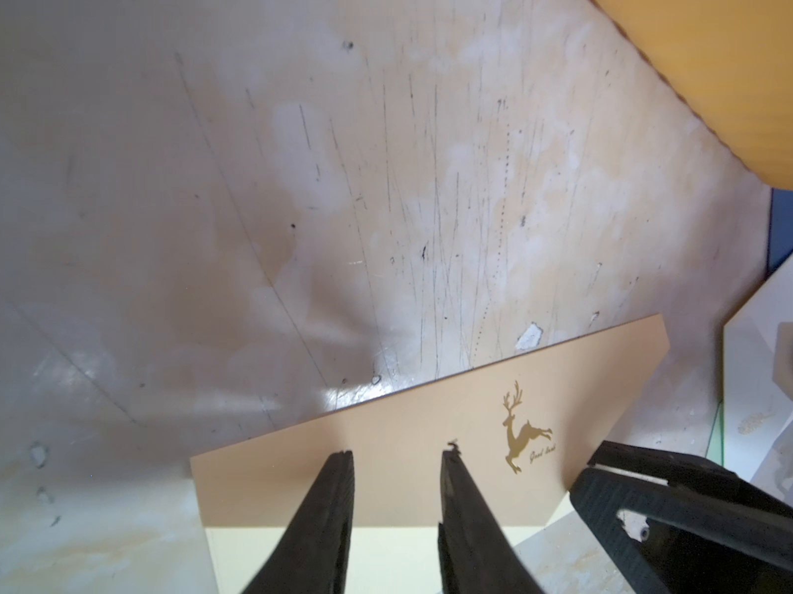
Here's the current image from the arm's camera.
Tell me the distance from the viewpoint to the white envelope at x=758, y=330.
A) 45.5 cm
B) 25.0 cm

B

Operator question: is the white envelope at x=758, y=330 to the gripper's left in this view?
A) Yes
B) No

B

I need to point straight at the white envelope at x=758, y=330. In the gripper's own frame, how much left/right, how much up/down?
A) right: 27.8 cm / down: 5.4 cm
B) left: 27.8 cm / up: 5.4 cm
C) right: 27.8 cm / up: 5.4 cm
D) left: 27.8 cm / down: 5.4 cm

A

